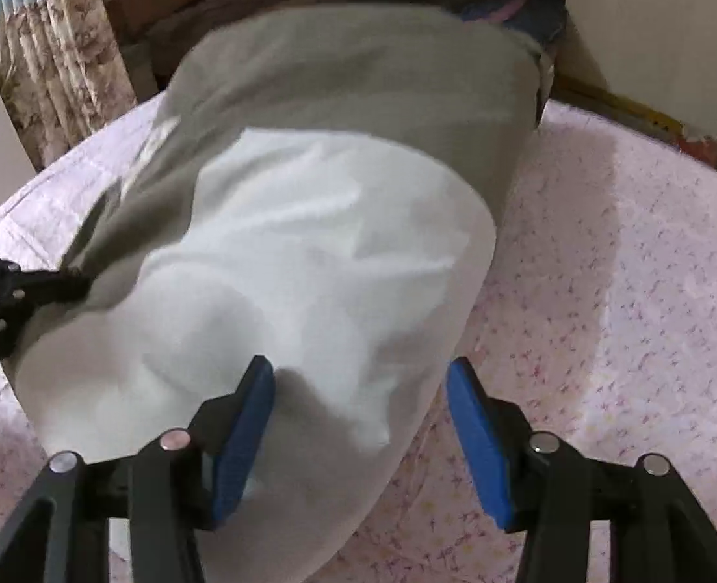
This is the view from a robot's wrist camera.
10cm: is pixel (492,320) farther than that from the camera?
yes
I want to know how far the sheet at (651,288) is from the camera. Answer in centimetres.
21.9cm
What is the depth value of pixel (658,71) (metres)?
1.591m
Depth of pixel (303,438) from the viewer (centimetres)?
11.6cm
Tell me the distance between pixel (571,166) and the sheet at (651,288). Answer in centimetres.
14.0cm
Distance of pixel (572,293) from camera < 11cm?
no
